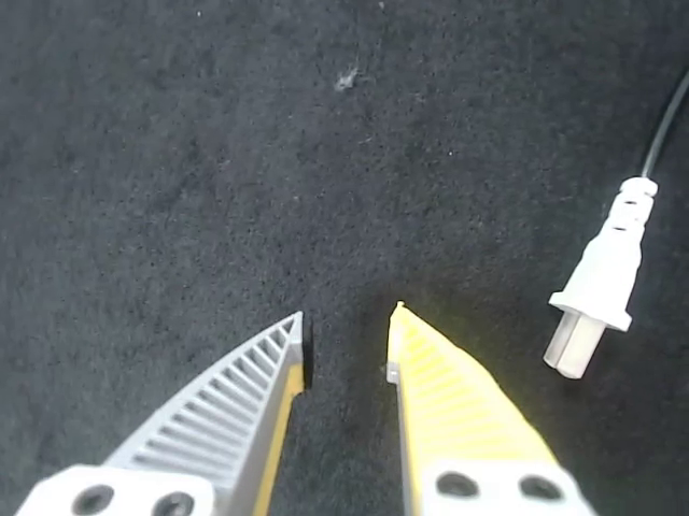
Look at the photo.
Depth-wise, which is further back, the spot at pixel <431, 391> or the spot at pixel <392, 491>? the spot at pixel <392, 491>
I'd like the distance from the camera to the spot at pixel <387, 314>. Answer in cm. ~14.6 centimeters
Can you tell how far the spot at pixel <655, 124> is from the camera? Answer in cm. ~13.8 centimeters
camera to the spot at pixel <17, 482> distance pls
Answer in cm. ~16.0 centimeters
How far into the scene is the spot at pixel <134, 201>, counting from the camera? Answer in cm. ~15.7 centimeters
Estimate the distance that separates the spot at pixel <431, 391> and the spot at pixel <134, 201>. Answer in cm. ~11.3 centimeters
